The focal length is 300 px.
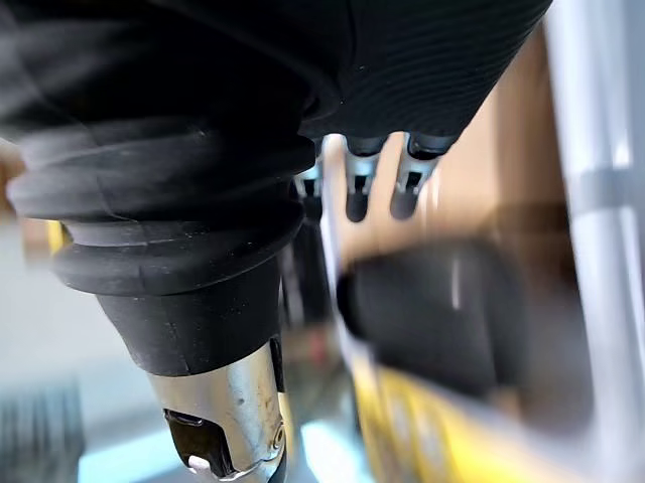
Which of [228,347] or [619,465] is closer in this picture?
[228,347]

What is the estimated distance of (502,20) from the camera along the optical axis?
58 millimetres

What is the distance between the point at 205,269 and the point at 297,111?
0.119ft

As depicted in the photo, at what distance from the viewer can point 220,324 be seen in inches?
2.86

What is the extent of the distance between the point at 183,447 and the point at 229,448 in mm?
13

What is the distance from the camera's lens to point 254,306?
0.251ft

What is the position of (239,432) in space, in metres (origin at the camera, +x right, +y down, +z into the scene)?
(-0.023, 0.054, 0.092)

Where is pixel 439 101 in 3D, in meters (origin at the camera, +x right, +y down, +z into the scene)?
(0.033, -0.040, 0.080)

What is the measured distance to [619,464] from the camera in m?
0.215

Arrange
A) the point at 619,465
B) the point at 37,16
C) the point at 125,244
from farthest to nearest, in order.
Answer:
the point at 619,465 → the point at 125,244 → the point at 37,16

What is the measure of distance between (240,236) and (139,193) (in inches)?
0.74

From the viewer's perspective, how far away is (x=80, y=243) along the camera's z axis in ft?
0.201

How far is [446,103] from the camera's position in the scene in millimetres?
82

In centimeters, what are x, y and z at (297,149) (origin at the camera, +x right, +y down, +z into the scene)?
(-0.4, -2.2, 6.3)

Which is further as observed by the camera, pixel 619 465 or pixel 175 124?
pixel 619 465

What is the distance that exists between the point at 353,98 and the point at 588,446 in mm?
309

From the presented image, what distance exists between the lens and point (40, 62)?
3.7 cm

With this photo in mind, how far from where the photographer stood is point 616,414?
8.63 inches

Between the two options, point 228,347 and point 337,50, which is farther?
point 228,347

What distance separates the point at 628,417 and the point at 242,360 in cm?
29.4

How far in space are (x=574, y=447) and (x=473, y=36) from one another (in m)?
0.306

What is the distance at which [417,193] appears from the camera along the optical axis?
0.159 metres

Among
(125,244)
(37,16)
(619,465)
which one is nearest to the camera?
(37,16)
